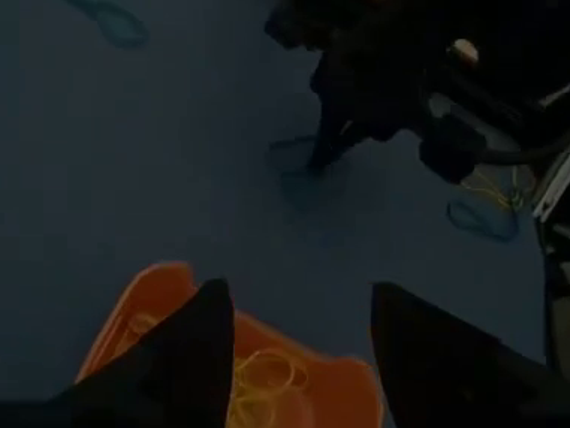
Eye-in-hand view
Question: Could you estimate how far the spot at (395, 323) is from the camera in cm? Digits only.
Answer: 9.0

Question: Measure the spot at (265, 123) to the spot at (467, 216), straight line. In cm, please. Digits only.
Answer: 22.5

Question: If you measured straight from the spot at (395, 323) to the spot at (495, 300) with a ruler, what would you get in cm? Digits only.
Answer: 40.1

Question: Give me the depth of the spot at (467, 216). In cm, please. Digits only.
Answer: 48.9

Question: Work out which of the spot at (449, 102) and the spot at (235, 365) is closer to the camera.
Answer: spot at (235, 365)

Question: What's the depth of the spot at (495, 300) in this frame in cm? Digits only.
Answer: 44.8

Question: If I drew a straight line from the spot at (359, 382) to the spot at (449, 102), how long would it be in cm? Digits only.
Answer: 40.5

Question: Range to the spot at (359, 382) in cm? Digits only.
Answer: 27.6

